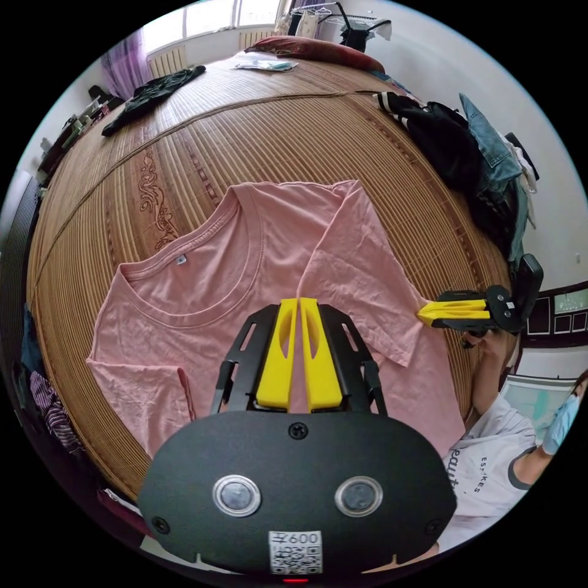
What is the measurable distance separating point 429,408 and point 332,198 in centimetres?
50.7

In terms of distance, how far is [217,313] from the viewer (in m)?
0.24

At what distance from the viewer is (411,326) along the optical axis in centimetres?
28.2

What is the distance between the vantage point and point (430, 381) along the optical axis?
0.29m

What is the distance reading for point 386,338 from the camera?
0.27 meters

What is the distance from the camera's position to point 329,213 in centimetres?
28.2

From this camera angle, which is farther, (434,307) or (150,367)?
(434,307)

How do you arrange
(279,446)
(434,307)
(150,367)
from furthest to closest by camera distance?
(434,307) → (150,367) → (279,446)

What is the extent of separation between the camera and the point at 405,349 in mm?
278

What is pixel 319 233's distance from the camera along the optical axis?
0.903 feet

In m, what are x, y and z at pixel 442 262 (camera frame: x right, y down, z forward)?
(0.357, -0.093, 0.326)

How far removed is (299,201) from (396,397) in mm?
405

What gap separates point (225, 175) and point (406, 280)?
395 mm

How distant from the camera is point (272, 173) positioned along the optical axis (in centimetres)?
27.4

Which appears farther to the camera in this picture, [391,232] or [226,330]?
[391,232]

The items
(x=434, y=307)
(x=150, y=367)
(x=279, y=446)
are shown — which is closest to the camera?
(x=279, y=446)

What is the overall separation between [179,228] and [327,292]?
0.28 metres

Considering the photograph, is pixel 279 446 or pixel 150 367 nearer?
pixel 279 446

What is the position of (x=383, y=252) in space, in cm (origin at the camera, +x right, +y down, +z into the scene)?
(15.6, -8.6, 28.0)

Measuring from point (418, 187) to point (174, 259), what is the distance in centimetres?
57.8

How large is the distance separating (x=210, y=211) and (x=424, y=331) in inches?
18.12

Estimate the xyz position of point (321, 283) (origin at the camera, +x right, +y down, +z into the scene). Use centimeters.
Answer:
(3.8, -2.7, 26.3)

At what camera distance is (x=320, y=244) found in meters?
0.27
